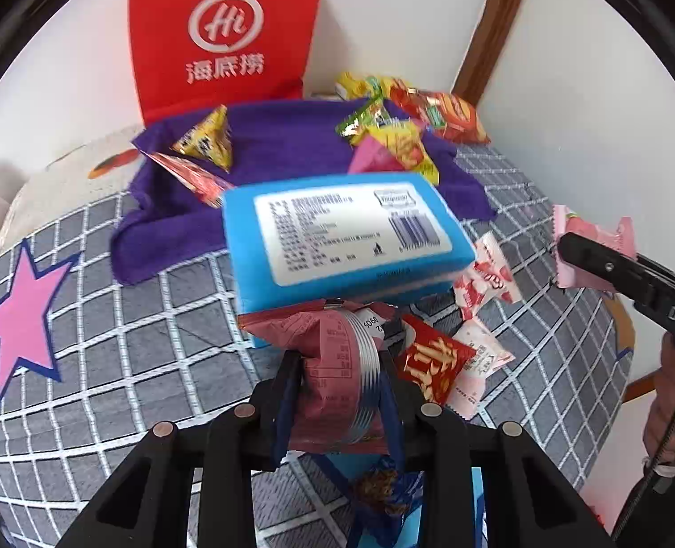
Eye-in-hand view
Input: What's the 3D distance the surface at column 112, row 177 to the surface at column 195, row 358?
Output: 262 millimetres
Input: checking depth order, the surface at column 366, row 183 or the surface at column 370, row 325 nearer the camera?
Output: the surface at column 370, row 325
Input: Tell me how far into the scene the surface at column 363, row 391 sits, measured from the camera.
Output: 95 millimetres
